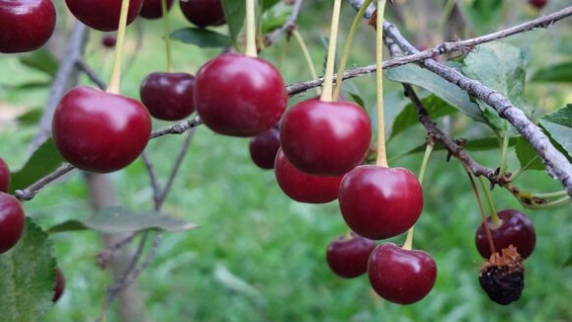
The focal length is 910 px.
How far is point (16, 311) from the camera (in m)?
0.27
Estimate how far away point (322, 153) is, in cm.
18.2
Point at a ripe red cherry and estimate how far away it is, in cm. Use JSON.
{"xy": [100, 129], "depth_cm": 18.4}
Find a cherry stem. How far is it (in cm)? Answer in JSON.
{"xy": [125, 2], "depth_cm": 17.7}
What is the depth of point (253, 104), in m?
0.17
